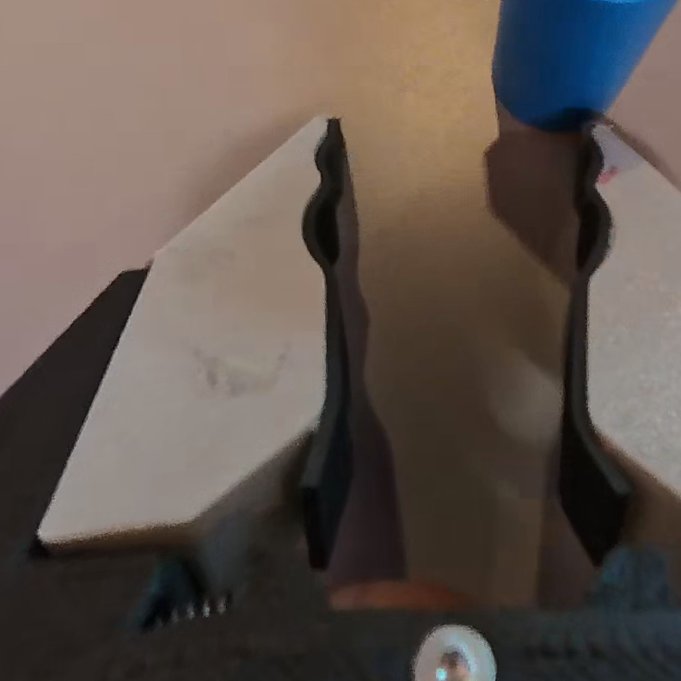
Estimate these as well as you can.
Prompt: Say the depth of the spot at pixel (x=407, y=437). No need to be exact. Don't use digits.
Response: fifteen centimetres

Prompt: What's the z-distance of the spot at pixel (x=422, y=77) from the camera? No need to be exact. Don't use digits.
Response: fifteen centimetres

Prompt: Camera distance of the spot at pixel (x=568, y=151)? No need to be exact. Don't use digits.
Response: fourteen centimetres

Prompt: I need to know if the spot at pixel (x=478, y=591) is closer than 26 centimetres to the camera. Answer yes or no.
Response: yes

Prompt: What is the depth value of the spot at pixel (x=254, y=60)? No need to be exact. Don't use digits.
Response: sixteen centimetres

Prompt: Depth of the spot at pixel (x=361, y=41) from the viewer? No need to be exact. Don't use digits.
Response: fifteen centimetres

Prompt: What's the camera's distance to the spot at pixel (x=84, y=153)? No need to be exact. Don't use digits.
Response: sixteen centimetres

